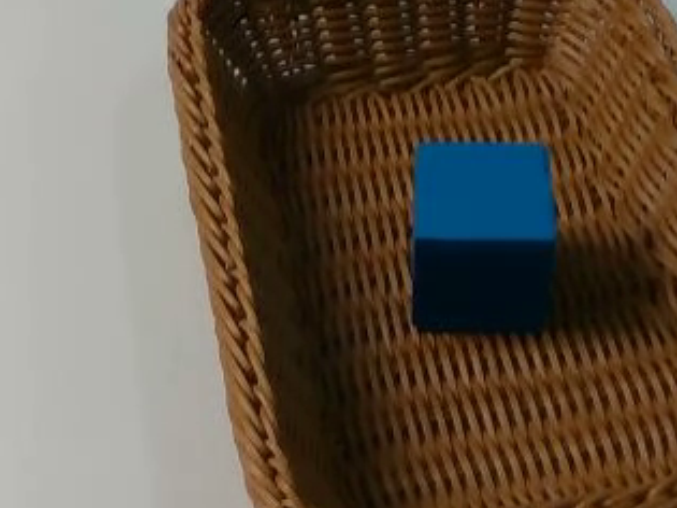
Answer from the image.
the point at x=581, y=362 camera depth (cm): 49
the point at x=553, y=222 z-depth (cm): 46
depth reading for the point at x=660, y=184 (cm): 51
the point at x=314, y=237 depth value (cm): 54
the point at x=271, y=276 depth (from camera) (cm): 49
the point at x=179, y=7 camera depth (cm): 55
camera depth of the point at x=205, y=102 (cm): 51
